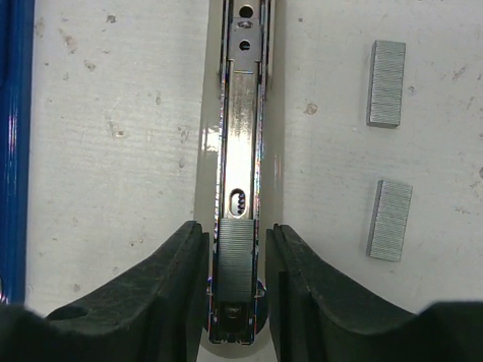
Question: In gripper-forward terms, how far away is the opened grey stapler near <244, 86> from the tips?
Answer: 4.6 centimeters

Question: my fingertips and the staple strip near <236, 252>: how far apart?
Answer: 0.8 centimeters

